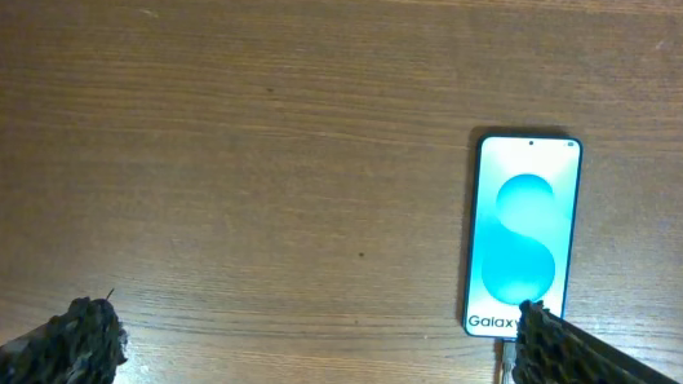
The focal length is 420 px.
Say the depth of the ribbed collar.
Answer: I can't tell, because I don't see any ribbed collar.
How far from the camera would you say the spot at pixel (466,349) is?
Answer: Approximately 13.7 inches.
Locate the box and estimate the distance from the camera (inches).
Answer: I'd need a view that shows the box, and this one doesn't.
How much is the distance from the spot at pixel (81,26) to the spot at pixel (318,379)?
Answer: roughly 13.3 inches
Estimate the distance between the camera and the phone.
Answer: It's 12.8 inches away.
